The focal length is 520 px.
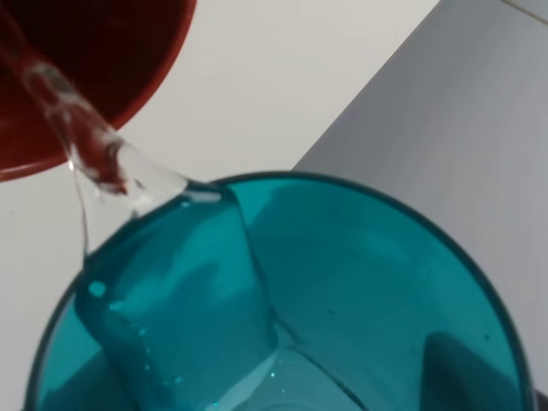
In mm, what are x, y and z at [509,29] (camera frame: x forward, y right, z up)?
(510, 226, 172)

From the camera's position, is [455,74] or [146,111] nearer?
[146,111]

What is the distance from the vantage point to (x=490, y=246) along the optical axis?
480 millimetres

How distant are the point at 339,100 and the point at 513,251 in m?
0.227

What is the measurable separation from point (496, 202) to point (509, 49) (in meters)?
0.152

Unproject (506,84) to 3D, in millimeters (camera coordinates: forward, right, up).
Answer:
(506, 222, 118)

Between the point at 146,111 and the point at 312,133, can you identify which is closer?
the point at 146,111

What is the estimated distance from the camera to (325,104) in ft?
1.231

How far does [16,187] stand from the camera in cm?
24.8

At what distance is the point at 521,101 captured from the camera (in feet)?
1.656

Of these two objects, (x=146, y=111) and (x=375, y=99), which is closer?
(x=146, y=111)

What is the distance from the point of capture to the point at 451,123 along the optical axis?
500 millimetres

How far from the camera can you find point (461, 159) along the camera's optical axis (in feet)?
1.621

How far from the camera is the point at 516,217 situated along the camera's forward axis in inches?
19.07

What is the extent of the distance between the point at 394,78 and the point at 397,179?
0.317 ft

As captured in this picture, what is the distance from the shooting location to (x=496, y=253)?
18.87 inches

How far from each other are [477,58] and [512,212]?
0.497 feet
